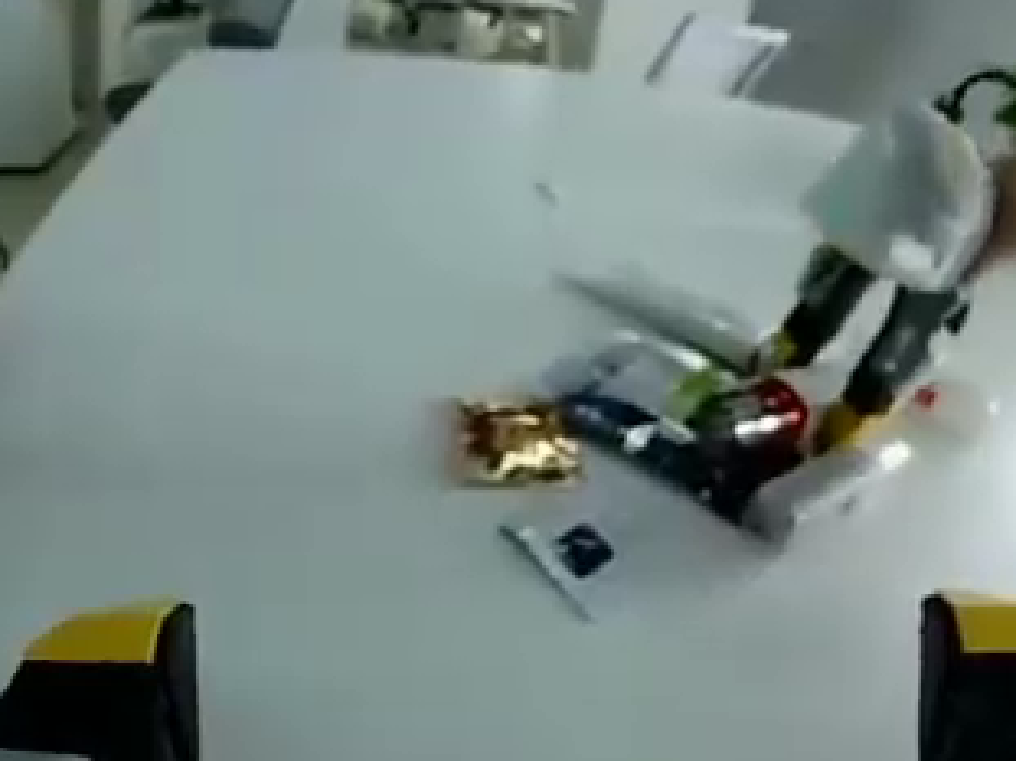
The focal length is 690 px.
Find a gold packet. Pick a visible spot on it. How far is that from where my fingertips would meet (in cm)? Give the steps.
Where the fingertips would meet: pixel (524, 579), depth: about 12.4 cm
Gold packet: pixel (511, 442), depth: about 34.2 cm
Forward = object depth - fingertip depth = 34.2 - 12.4 = 21.8 cm
Right of the fingertips: about -1.1 cm
Down from the fingertips: about 1.4 cm
Straight-line distance = sqrt(forward^2 + right^2 + down^2) = sqrt(21.8^2 + (-1.1)^2 + 1.4^2) = 21.9 cm
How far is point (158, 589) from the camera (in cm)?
22.9
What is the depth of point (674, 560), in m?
0.30
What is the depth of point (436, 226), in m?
0.54
